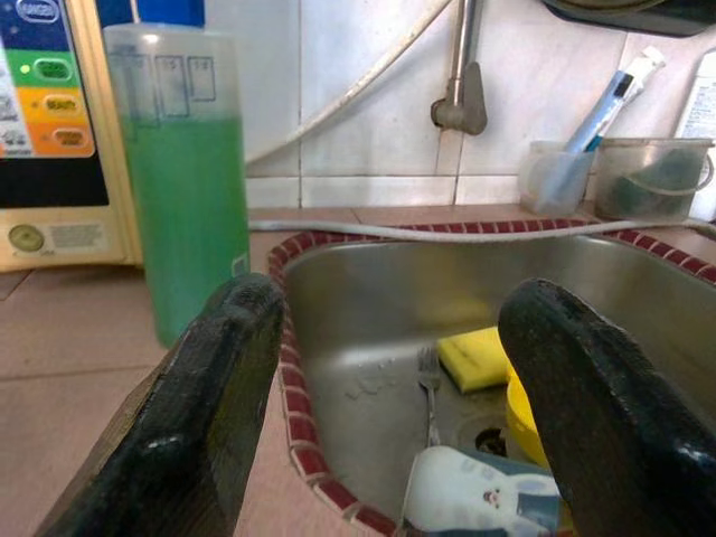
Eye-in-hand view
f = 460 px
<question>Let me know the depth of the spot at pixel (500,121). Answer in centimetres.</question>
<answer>Roughly 53.5 centimetres.</answer>
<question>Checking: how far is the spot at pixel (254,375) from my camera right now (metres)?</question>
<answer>Approximately 0.080 metres.</answer>
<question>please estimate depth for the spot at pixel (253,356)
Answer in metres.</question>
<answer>0.078 metres, roughly.</answer>
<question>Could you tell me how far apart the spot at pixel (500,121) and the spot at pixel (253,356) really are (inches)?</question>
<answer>About 20.7 inches.</answer>
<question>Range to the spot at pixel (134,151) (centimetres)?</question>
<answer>Its depth is about 22.0 centimetres.</answer>
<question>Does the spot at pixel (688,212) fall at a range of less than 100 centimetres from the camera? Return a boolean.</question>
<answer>True</answer>
